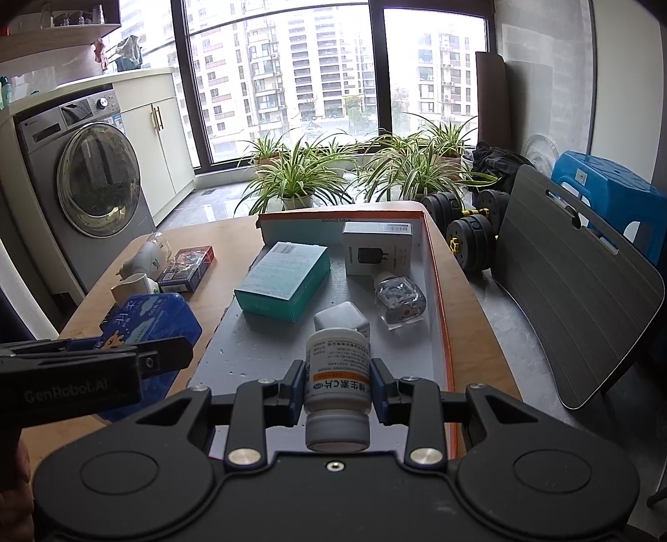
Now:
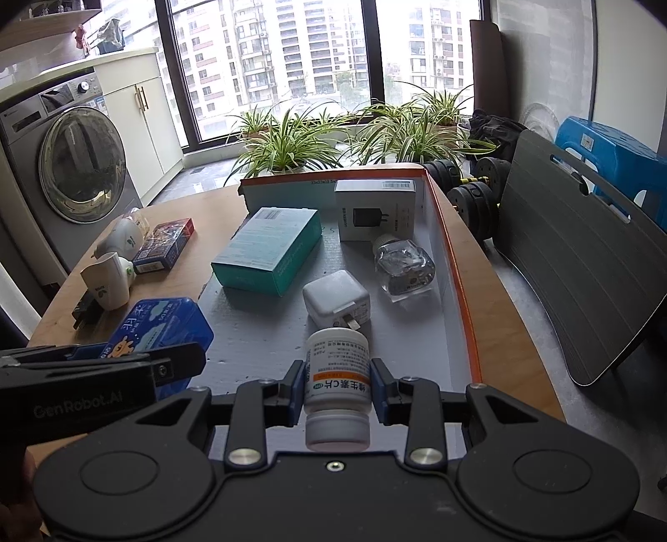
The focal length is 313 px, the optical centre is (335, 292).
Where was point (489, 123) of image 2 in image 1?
[492, 155]
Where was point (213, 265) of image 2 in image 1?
[235, 292]
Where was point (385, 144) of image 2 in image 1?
[391, 176]
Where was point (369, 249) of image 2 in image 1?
[371, 283]
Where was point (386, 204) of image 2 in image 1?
[386, 245]
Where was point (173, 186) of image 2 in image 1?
[184, 206]
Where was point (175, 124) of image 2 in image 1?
[188, 145]
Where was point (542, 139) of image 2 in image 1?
[539, 174]
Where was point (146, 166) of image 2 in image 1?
[159, 186]
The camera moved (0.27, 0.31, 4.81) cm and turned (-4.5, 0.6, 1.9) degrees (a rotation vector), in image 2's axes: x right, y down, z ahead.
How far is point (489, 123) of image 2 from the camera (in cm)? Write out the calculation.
Same point in image 1: (492, 155)
Lens distortion: too large to triangulate
Estimated depth ~ 108.5 cm
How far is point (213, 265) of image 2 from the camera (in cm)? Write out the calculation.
Same point in image 1: (235, 292)
Lens distortion: too large to triangulate
Estimated depth ~ 27.2 cm
